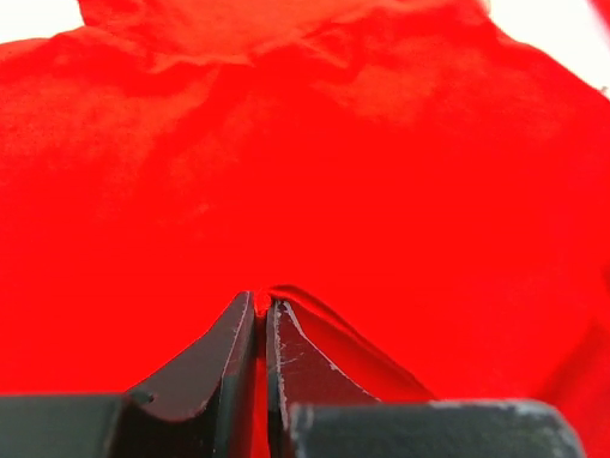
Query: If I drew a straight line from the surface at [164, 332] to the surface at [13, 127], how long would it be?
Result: roughly 111 mm
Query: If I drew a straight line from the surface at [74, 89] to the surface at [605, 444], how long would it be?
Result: roughly 298 mm
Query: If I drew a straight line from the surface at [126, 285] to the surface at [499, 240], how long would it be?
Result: roughly 180 mm
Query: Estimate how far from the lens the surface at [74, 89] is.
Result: roughly 207 mm
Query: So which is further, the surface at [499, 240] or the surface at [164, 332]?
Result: the surface at [499, 240]
